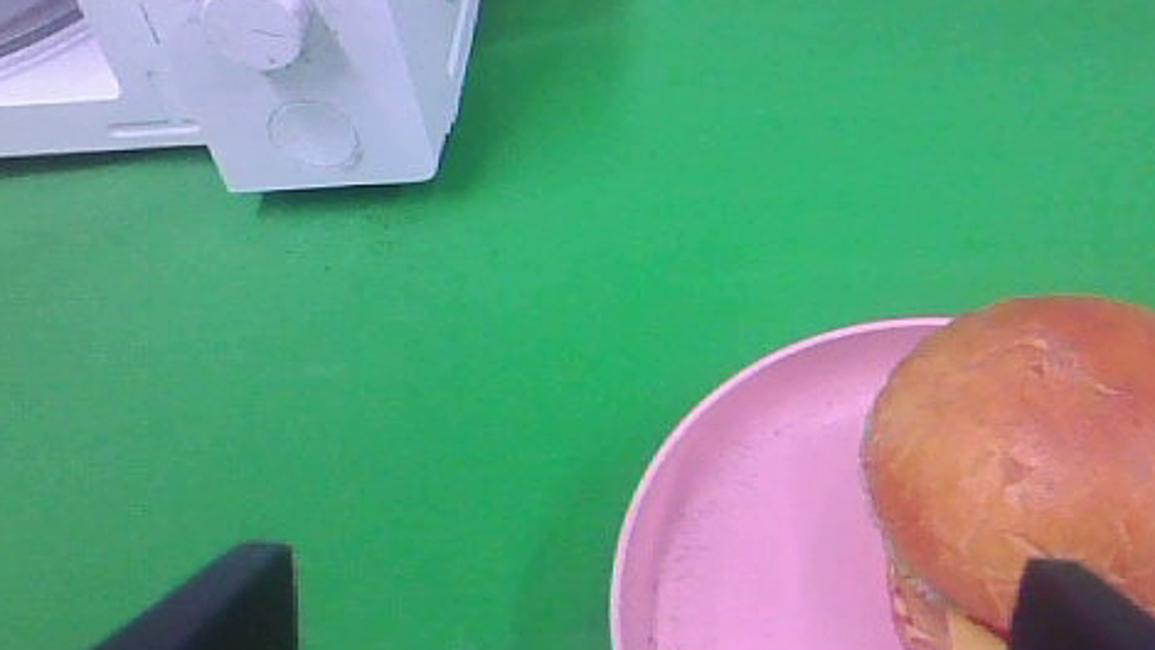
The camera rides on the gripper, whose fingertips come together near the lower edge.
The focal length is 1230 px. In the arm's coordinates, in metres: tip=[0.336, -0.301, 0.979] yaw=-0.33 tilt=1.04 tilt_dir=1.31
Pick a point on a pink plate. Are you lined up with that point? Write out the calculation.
Pink plate: pixel (698, 633)
Spot straight below the gripper: below the image
Gap right in the image ≈ -0.008 m
Gap up in the image ≈ 0.107 m
Image right, in the arm's axes = (cos(yaw), sin(yaw)) = (cos(-0.33), sin(-0.33)) = (0.946, -0.324)
Image up, in the arm's axes = (-sin(yaw), cos(yaw)) = (0.324, 0.946)
Move = gap right * image right + gap up * image up = -0.008 * (0.946, -0.324) + 0.107 * (0.324, 0.946) = (0.027, 0.104) m
Goal = tip + move = (0.336, -0.301) + (0.027, 0.104) = (0.363, -0.197) m
Distance to move = sqrt(0.027^2 + 0.104^2) = 0.107 m
Lined up (within 0.02 m)? 0.107 >= 0.02, so no
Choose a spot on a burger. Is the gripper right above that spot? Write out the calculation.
Burger: pixel (1070, 473)
Spot straight below the gripper: below the image
Gap right in the image ≈ 0.085 m
Gap up in the image ≈ 0.103 m
Image right, in the arm's axes = (cos(yaw), sin(yaw)) = (cos(-0.33), sin(-0.33)) = (0.946, -0.324)
Image up, in the arm's axes = (-sin(yaw), cos(yaw)) = (0.324, 0.946)
Move = gap right * image right + gap up * image up = 0.085 * (0.946, -0.324) + 0.103 * (0.324, 0.946) = (0.114, 0.070) m
Goal = tip + move = (0.336, -0.301) + (0.114, 0.070) = (0.450, -0.231) m
Distance to move = sqrt(0.114^2 + 0.070^2) = 0.134 m
Lined up (within 0.02 m)? 0.134 >= 0.02, so no
